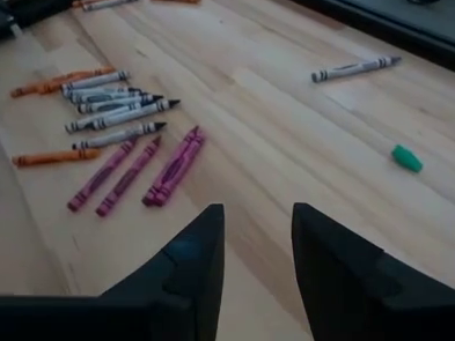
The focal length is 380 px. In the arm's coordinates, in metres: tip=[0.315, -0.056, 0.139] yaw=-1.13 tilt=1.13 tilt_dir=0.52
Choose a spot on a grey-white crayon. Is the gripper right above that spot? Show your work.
Grey-white crayon: at (352, 69)
Going straight down, the gripper lands: below the image
Offset right in the image ≈ 0.098 m
Offset up in the image ≈ 0.260 m
Image right, in the arm's axes = (cos(yaw), sin(yaw)) = (cos(-1.13), sin(-1.13)) = (0.427, -0.904)
Image up, in the arm's axes = (-sin(yaw), cos(yaw)) = (0.904, 0.427)
Move = offset right * image right + offset up * image up = 0.098 * (0.427, -0.904) + 0.260 * (0.904, 0.427) = (0.277, 0.022) m
Goal = tip + move = (0.315, -0.056) + (0.277, 0.022) = (0.592, -0.034) m
Length of the move = sqrt(0.277^2 + 0.022^2) = 0.278 m
Lined up (within 0.02 m)? 0.278 >= 0.02, so no
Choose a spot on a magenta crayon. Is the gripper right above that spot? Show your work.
Magenta crayon: at (114, 162)
Going straight down, the gripper lands: below the image
Offset right in the image ≈ -0.132 m
Offset up in the image ≈ 0.166 m
Image right, in the arm's axes = (cos(yaw), sin(yaw)) = (cos(-1.13), sin(-1.13)) = (0.427, -0.904)
Image up, in the arm's axes = (-sin(yaw), cos(yaw)) = (0.904, 0.427)
Move = offset right * image right + offset up * image up = -0.132 * (0.427, -0.904) + 0.166 * (0.904, 0.427) = (0.094, 0.190) m
Goal = tip + move = (0.315, -0.056) + (0.094, 0.190) = (0.409, 0.134) m
Length of the move = sqrt(0.094^2 + 0.190^2) = 0.212 m
Lined up (within 0.02 m)? 0.212 >= 0.02, so no
